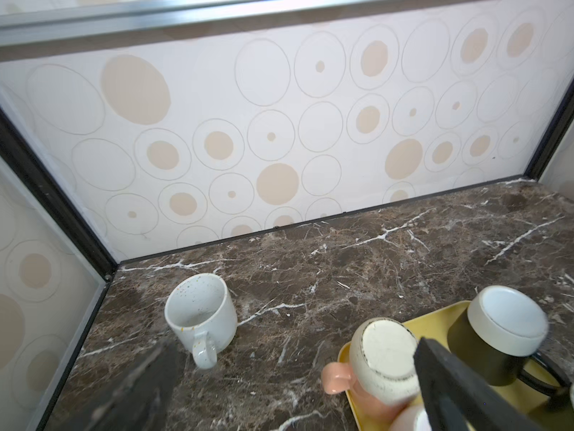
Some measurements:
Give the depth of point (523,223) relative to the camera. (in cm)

52.7 centimetres

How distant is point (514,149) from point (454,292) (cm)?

51.6 centimetres

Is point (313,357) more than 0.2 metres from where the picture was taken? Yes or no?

yes

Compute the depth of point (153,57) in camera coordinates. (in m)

0.417 metres

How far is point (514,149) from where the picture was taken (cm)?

65.5 centimetres

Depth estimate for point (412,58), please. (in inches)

19.2 inches

